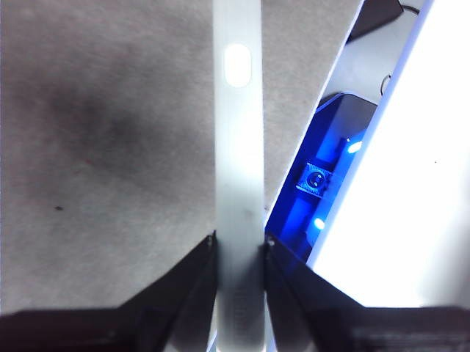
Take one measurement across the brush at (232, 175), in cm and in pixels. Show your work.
True size ~ 1.7 cm
Edge pixels: (215, 176), (264, 175)
Size in the image = sqrt((264 - 215)**2 + (176 - 175)**2) = 49 px
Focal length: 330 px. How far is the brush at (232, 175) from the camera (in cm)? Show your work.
Depth = focal length * true size / size in the image = 330 * 1.7 / 49 = 11.4 cm
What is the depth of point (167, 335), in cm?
7.1
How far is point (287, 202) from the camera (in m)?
0.890
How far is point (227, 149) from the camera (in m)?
0.117
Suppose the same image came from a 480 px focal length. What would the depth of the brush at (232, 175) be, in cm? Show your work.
Depth = focal length * true size / size in the image = 480 * 1.7 / 49 = 16.7 cm
